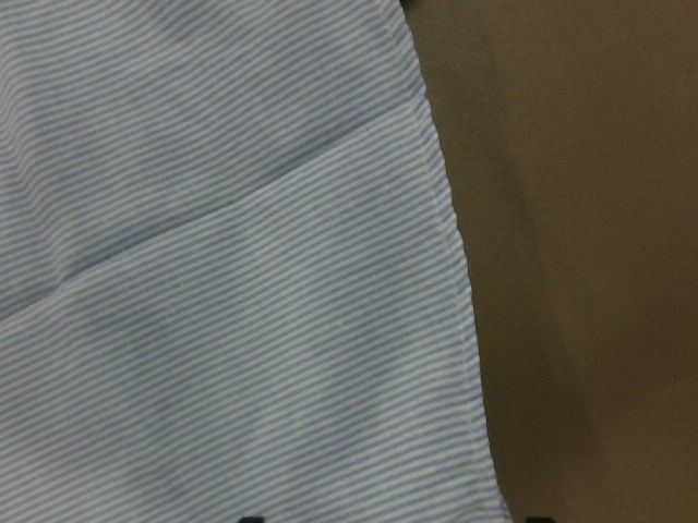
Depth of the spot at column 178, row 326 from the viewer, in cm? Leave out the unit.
15.5
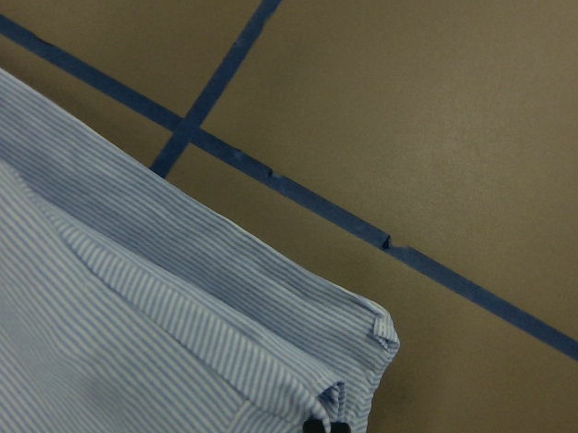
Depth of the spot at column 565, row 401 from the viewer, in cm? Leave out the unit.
22.4
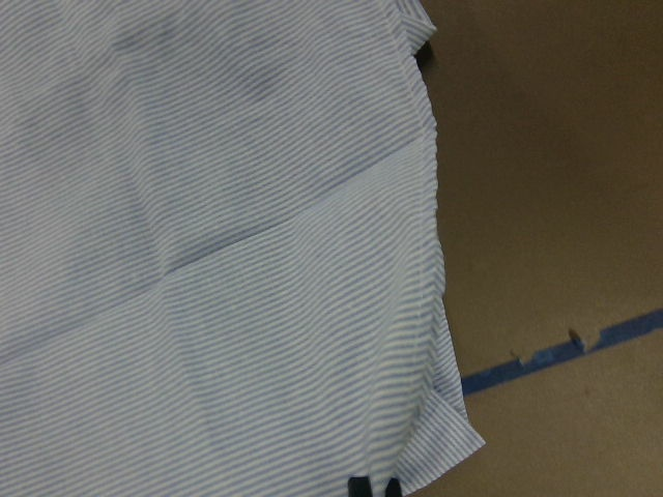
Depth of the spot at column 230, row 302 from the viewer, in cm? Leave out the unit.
23.9
